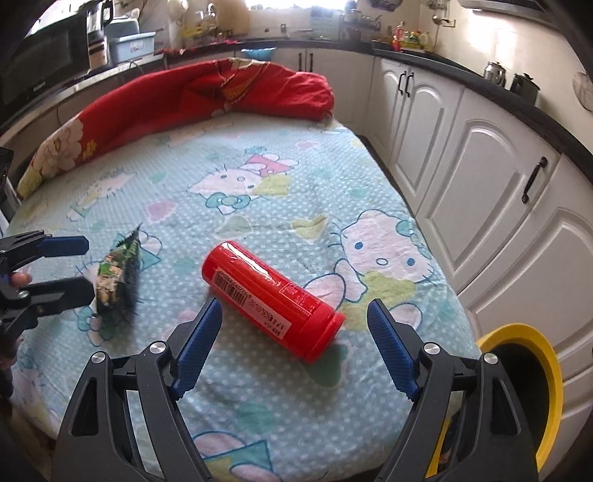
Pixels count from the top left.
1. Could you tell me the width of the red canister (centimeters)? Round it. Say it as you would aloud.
Three centimetres.
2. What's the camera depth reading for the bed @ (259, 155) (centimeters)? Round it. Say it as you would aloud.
Twenty-seven centimetres.
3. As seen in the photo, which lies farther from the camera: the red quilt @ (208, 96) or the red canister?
The red quilt.
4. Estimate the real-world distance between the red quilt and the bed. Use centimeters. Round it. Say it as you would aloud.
Twenty-three centimetres.
